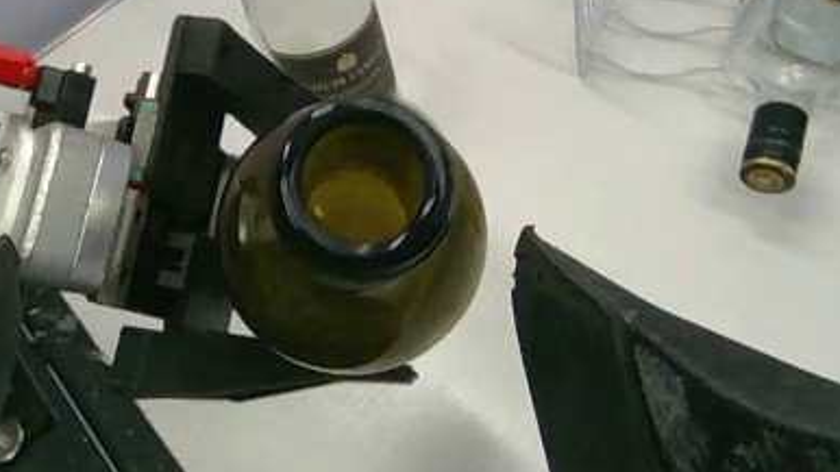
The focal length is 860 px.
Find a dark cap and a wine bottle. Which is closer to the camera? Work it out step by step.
Dark cap: at (775, 144), depth ≈ 47.5 cm
Wine bottle: at (799, 42), depth ≈ 53.2 cm
Depths: 47.5 < 53.2
Closer: dark cap
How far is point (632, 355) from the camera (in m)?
0.096
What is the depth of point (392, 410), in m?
0.504
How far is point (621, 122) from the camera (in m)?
0.580
